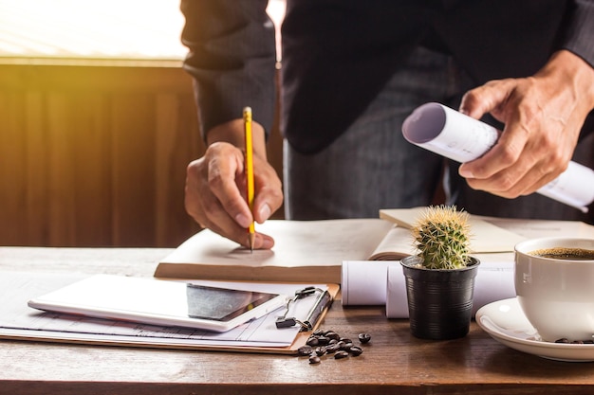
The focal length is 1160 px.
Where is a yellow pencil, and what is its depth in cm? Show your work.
Position in the image: (249, 168)
Endpoints: (247, 107), (252, 249)
Size in the image = sqrt((252 - 247)^2 + (249 - 107)^2) = 142 px
True size ≈ 16.0 cm
Depth = focal length * true size / size in the image = 1160 * 16.0 / 142 = 130.7 cm
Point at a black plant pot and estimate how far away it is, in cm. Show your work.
Position in the image: (439, 299)
Endpoints: (419, 258), (449, 338)
Size in the image = sqrt((449 - 419)^2 + (338 - 258)^2) = 85 px
True size ≈ 7.7 cm
Depth = focal length * true size / size in the image = 1160 * 7.7 / 85 = 105.1 cm
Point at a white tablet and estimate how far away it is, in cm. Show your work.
Position in the image: (159, 301)
Endpoints: (28, 301), (285, 303)
Size in the image = sqrt((285 - 28)^2 + (303 - 301)^2) = 257 px
True size ≈ 24.2 cm
Depth = focal length * true size / size in the image = 1160 * 24.2 / 257 = 109.2 cm
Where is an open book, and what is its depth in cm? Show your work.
Position in the image: (308, 249)
Endpoints: (157, 266), (522, 238)
Size in the image = sqrt((522 - 157)^2 + (266 - 238)^2) = 366 px
True size ≈ 40.6 cm
Depth = focal length * true size / size in the image = 1160 * 40.6 / 366 = 128.7 cm
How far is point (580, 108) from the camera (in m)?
1.41
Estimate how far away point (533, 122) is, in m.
1.34
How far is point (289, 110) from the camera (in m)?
1.73
